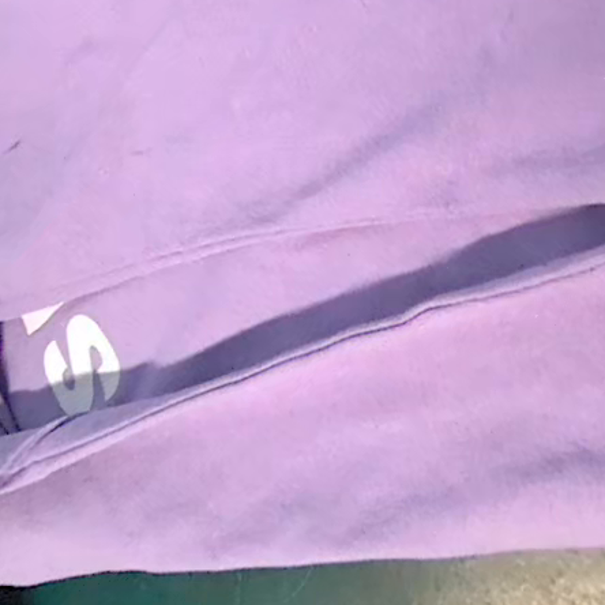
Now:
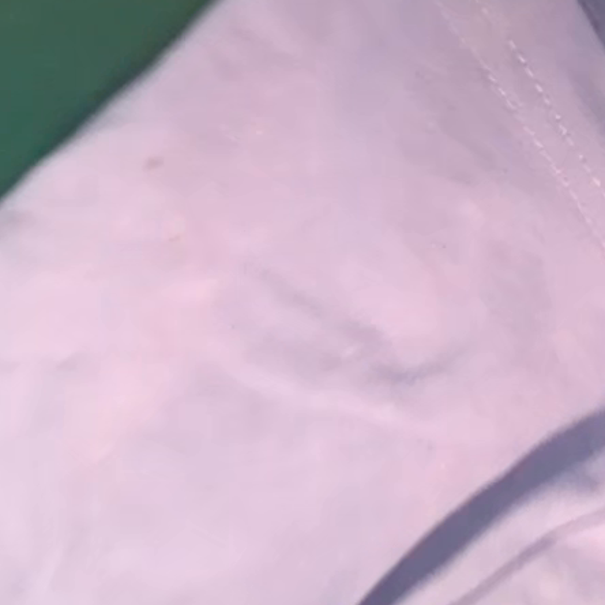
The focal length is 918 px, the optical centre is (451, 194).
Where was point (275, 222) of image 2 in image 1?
out of view
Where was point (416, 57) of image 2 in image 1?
out of view
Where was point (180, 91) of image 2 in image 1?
out of view
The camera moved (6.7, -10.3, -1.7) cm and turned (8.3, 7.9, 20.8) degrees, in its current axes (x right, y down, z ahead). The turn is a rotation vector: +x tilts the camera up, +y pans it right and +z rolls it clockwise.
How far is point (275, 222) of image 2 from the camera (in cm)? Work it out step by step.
In image 1: out of view, so can't triangulate
Depth ≈ 19.2 cm
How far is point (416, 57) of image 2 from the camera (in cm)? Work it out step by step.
In image 1: out of view, so can't triangulate
Depth ≈ 17.8 cm
